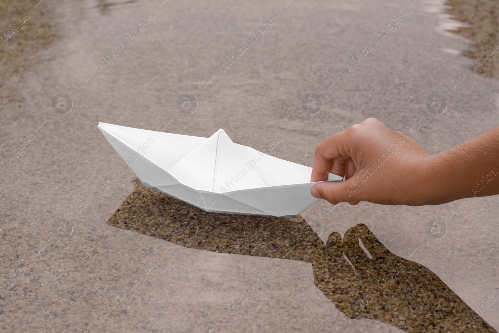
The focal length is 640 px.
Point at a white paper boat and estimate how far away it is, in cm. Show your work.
Position in the image: (214, 172)
Edge pixels: (98, 126), (316, 200)
Apparent size = √((316 − 98)² + (200 − 126)²) = 230 px
Actual size ≈ 20.0 cm
Distance from the camera = focal length × actual size ÷ apparent size = 640 × 20.0 ÷ 230 = 55.7 cm
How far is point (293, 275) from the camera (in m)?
0.523
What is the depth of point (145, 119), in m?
0.722
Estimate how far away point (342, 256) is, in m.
0.540
